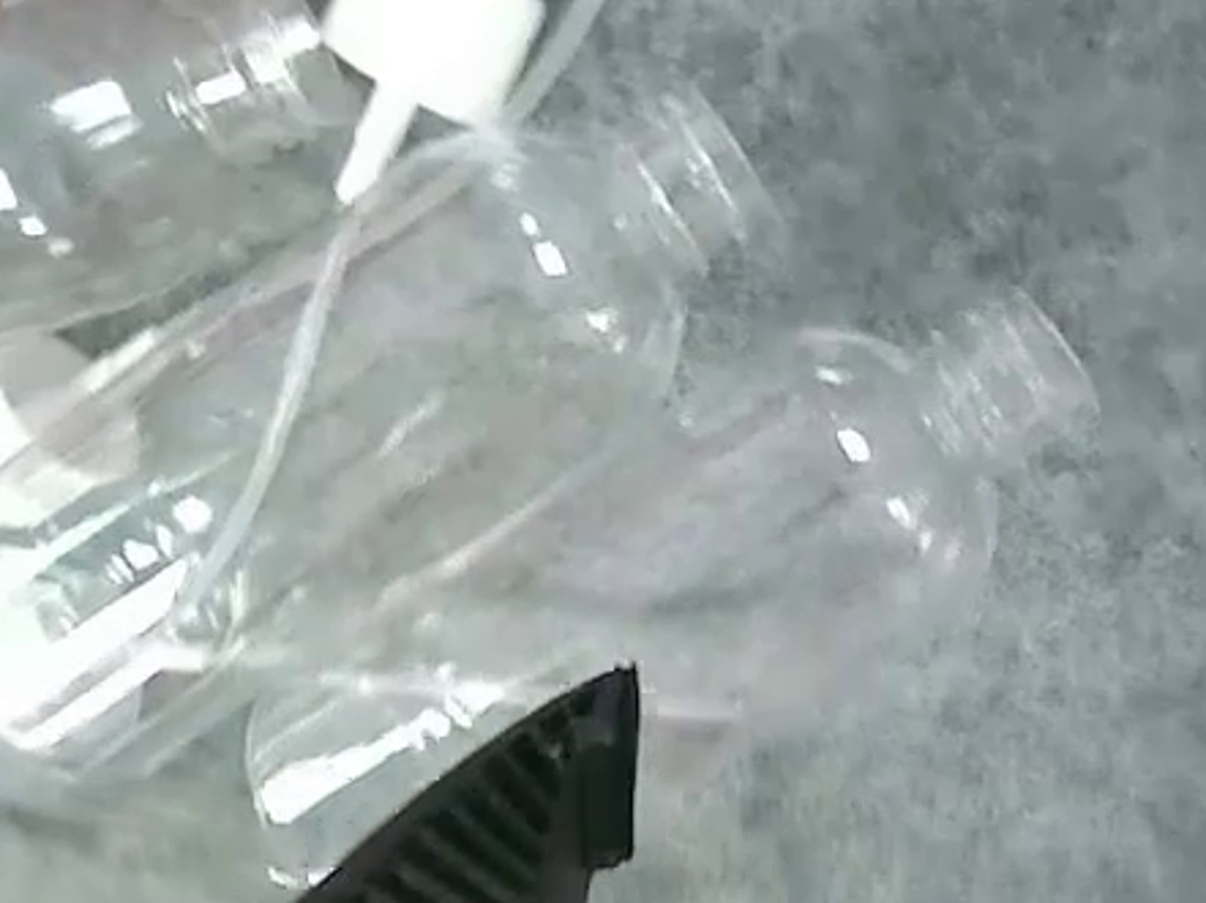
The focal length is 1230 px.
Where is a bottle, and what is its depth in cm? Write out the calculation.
Location: (795, 530)
Edge pixels: (276, 865), (1070, 355)
Size in pixels = √((1070 − 276)² + (865 − 355)²) = 944 px
Real size ≈ 14.8 cm
Depth = focal length × real size / size in pixels = 1230 × 14.8 / 944 = 19.3 cm
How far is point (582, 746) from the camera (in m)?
0.115
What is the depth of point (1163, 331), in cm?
16.5
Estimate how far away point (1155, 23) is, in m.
0.157
